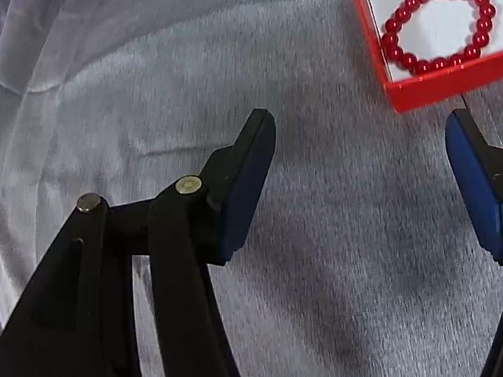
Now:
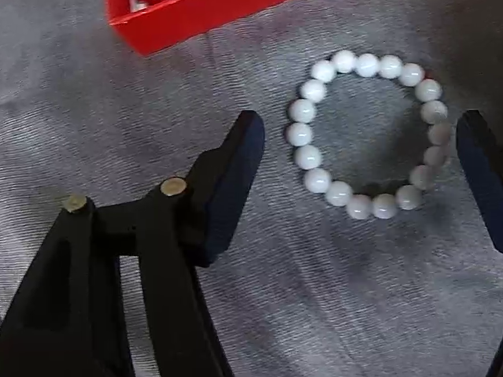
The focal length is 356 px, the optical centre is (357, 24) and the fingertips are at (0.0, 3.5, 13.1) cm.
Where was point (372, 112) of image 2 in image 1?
out of view
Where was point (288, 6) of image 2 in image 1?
out of view
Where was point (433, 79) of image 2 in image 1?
out of view
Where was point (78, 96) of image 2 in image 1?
[326, 147]
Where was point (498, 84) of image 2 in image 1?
out of view
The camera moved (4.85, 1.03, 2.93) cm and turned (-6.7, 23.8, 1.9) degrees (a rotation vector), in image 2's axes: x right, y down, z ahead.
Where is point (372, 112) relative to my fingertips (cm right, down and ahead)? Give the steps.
Same point in image 1: out of view, so can't triangulate
Depth by eye ≈ 13.8 cm
Right of the camera = (x − centre x) × depth ÷ focal length = (372 − 357) × 13.8 ÷ 356 = 0.6 cm
Down from the camera = (y − centre y) × depth ÷ focal length = (112 − 24) × 13.8 ÷ 356 = 3.4 cm
From the fingertips = (right, down, depth) − fingertips = (0.6, 3.4, 13.8) − (0.0, 3.5, 13.1) = (0.6, -0.1, 0.7) cm
Would the fingertips close on that exact spot? maybe
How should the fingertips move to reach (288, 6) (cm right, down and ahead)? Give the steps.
Same point in image 1: out of view, so can't triangulate
Depth by eye ≈ 16.0 cm
Right of the camera = (x − centre x) × depth ÷ focal length = (288 − 357) × 16.0 ÷ 356 = -3.1 cm
Down from the camera = (y − centre y) × depth ÷ focal length = (6 − 24) × 16.0 ÷ 356 = -0.8 cm
From the fingertips = (right, down, depth) − fingertips = (-3.1, -0.8, 16.0) − (0.0, 3.5, 13.1) = (-3.1, -4.3, 2.9) cm
Would the fingertips close on that exact spot? no
